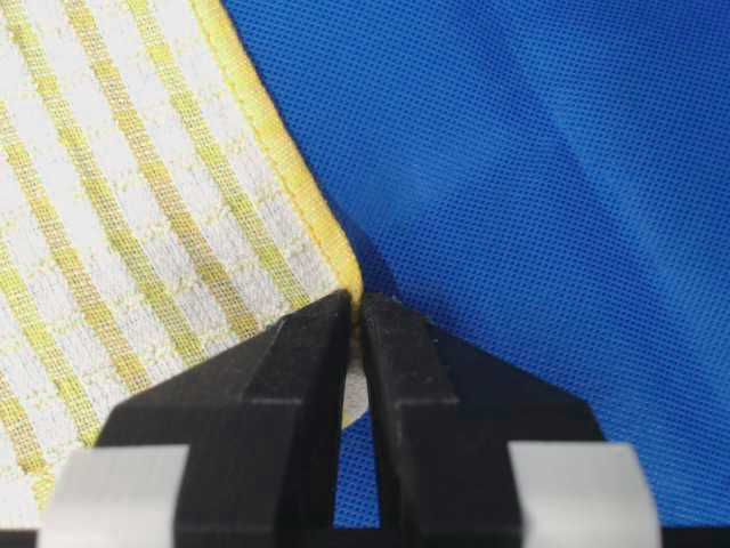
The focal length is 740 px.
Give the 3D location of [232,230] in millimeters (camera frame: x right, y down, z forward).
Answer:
(-29, -12, 166)

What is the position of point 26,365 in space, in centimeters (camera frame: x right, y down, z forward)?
(-7.0, 1.7, 15.5)

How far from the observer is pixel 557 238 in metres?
0.181

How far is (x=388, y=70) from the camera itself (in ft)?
0.604

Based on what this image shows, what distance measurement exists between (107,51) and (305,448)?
0.124 metres

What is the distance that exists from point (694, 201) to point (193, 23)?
0.128m

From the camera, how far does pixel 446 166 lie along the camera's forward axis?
18.2cm

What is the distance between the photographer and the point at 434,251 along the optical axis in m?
0.179

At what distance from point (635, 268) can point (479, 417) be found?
0.363 feet

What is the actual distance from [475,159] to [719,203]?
61 mm

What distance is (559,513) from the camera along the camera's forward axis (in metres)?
0.074

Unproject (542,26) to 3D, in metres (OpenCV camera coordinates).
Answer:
(0.046, -0.065, 0.187)

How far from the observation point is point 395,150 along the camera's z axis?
7.15 inches

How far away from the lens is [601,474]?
3.05 inches

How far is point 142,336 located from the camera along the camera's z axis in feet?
0.517

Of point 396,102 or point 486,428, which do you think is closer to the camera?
point 486,428

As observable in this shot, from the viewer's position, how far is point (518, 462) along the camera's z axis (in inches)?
3.08

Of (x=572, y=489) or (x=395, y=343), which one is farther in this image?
(x=395, y=343)

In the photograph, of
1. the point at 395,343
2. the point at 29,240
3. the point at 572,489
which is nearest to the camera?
the point at 572,489

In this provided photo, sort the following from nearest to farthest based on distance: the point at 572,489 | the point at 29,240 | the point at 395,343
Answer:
the point at 572,489 → the point at 395,343 → the point at 29,240

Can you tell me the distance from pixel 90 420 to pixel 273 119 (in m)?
0.078

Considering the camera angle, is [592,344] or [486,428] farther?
[592,344]

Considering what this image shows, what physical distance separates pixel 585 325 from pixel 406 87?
0.073 meters
